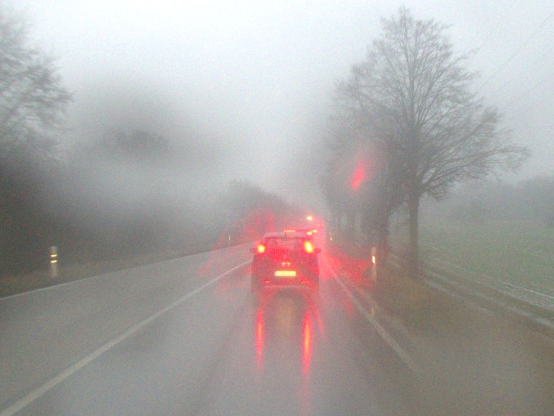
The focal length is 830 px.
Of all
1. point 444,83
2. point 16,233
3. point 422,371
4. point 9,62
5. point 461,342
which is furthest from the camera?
point 444,83

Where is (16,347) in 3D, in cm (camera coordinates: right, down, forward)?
(-327, 166, 1035)

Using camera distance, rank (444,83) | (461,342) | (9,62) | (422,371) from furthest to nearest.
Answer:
(444,83), (9,62), (461,342), (422,371)

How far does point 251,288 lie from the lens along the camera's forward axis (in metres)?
18.9

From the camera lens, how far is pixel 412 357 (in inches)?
391

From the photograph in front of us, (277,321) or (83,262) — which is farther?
(83,262)

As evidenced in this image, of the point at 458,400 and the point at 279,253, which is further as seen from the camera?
the point at 279,253

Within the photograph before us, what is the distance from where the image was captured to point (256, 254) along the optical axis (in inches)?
750

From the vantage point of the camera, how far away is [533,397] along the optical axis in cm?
780

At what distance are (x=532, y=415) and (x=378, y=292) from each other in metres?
16.4

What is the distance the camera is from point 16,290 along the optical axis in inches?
754

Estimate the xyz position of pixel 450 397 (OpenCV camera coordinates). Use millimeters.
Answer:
(1623, 1684, 7686)

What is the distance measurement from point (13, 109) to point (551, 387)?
33.1 metres

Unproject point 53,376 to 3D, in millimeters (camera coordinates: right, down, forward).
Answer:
(-2295, 1652, 8470)

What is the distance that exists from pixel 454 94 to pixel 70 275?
22.7 meters

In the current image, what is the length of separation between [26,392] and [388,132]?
35.5 meters

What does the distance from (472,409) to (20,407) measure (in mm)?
3829

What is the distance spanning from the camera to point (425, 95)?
41.7 metres

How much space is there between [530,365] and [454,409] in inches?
97.0

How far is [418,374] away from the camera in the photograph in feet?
29.9

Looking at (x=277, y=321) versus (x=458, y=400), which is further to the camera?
(x=277, y=321)

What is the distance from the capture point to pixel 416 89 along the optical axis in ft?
133

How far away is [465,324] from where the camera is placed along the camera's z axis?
12.9m
